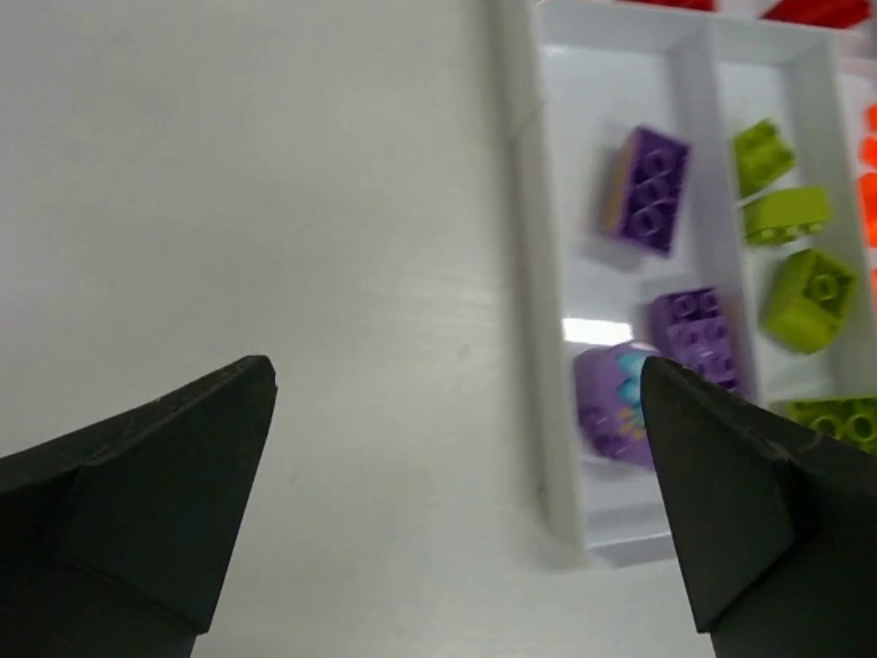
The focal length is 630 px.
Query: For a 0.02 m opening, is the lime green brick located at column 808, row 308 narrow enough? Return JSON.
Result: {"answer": false}
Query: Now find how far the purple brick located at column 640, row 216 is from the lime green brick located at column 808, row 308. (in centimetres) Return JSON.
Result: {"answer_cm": 10.3}
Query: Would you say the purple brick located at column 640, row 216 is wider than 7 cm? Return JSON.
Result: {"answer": false}
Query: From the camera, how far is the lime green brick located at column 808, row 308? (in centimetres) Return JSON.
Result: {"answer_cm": 32.4}
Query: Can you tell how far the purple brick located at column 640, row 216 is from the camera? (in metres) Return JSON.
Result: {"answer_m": 0.310}
